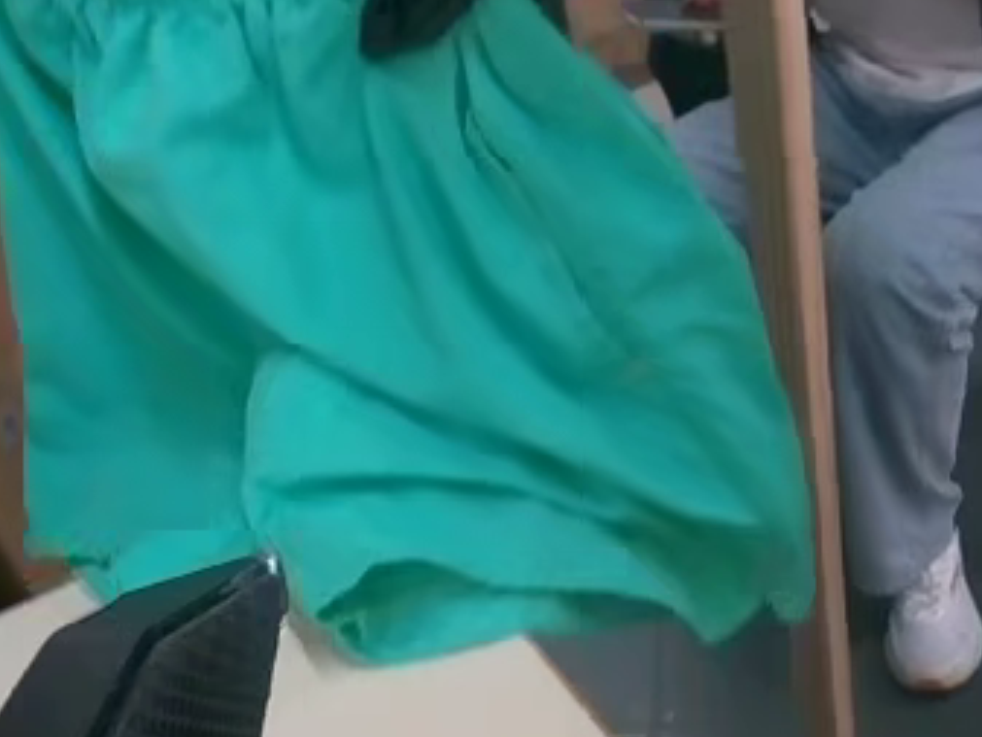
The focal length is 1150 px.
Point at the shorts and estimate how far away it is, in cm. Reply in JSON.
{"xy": [406, 336], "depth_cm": 39.3}
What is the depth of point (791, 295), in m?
0.666
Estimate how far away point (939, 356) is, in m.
1.208
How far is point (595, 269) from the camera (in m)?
0.387
